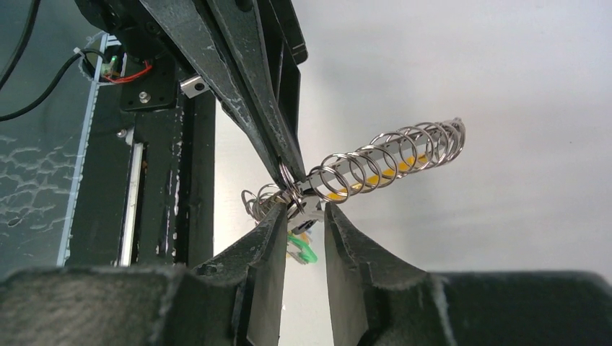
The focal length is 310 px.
**Question:** Can you tell me which is farther away, point [150, 89] or point [290, 273]? Tell me briefly.
**Answer:** Looking at point [150, 89] and point [290, 273], the one further back is point [150, 89].

**Question:** Camera distance of point [79, 239]? No need to be exact. Tell me briefly.
**Answer:** Measured from the camera, point [79, 239] is 0.34 meters away.

**Question:** Depth reading at point [581, 108]? No need to be exact. Tell me briefly.
**Answer:** The camera is separated from point [581, 108] by 0.36 meters.

**Question:** Estimate depth: point [15, 162]. No need to be exact. Tell me briefly.
**Answer:** From the lens, point [15, 162] is about 0.38 meters away.

**Question:** What is the Euclidean distance between point [290, 273] and point [504, 210]? No need to be exact. Tell me briefly.
**Answer:** Between point [290, 273] and point [504, 210], the distance is 0.23 meters.

**Question:** the camera and point [504, 210] more than 0.2 meters apart? Return a boolean.
**Answer:** True

